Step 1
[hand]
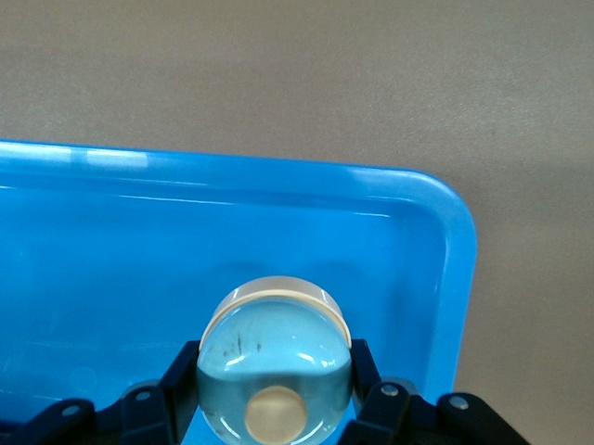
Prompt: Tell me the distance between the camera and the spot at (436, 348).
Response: 0.170 m

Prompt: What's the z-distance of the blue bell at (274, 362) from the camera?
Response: 0.116 m

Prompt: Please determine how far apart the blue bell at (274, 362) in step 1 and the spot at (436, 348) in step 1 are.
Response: 0.092 m

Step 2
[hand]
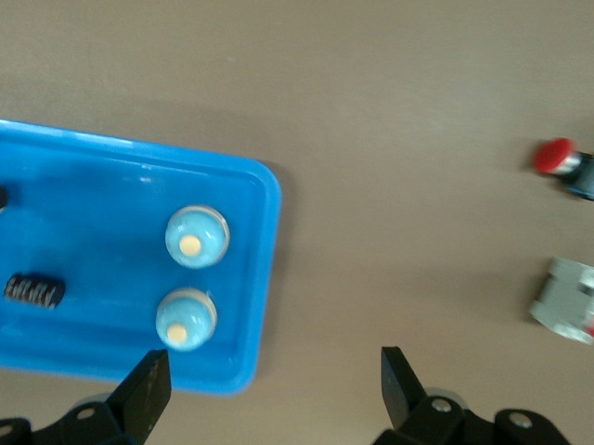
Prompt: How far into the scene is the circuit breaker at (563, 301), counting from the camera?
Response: 0.378 m

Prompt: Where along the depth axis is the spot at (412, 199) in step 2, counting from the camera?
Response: 0.388 m

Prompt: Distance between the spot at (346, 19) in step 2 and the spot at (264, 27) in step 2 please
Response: 0.080 m

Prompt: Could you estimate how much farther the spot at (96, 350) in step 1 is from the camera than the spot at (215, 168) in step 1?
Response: 0.052 m

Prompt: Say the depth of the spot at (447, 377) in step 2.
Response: 0.439 m

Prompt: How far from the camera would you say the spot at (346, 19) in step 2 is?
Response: 0.347 m

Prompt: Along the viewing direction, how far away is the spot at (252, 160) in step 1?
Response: 0.150 m

